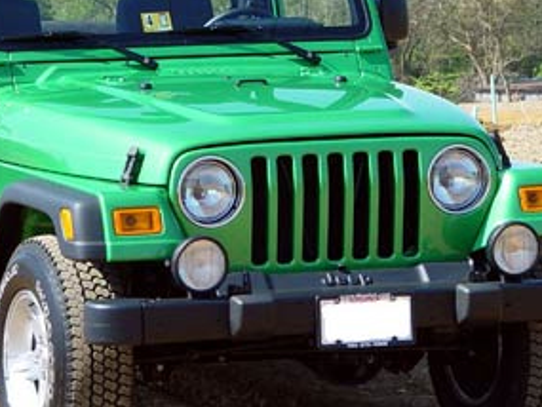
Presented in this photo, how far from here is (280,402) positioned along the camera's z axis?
807 centimetres

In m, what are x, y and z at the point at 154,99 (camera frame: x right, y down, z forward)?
(-0.43, -0.38, 7.05)

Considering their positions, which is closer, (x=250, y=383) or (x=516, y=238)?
(x=516, y=238)

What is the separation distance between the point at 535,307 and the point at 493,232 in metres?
0.29

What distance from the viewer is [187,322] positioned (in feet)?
20.4

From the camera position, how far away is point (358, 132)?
6527 mm

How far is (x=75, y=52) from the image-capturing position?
762cm

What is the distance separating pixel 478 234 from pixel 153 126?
3.92 ft

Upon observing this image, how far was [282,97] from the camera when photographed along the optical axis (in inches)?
277

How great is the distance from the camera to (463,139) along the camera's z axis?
6.67 metres

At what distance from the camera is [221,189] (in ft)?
20.9

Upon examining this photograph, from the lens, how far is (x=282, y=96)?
23.3 feet

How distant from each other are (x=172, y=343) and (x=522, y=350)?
131cm

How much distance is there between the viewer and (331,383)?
8518 mm

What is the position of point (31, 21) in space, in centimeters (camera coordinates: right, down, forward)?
(-96, -73, 766)

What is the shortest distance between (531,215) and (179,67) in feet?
5.60

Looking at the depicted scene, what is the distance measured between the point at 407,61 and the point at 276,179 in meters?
57.8

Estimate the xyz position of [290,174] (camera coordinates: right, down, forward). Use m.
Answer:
(0.06, -0.10, 6.46)

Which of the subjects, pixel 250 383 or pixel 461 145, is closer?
pixel 461 145

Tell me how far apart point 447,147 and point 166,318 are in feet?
3.86

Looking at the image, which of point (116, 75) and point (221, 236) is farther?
point (116, 75)
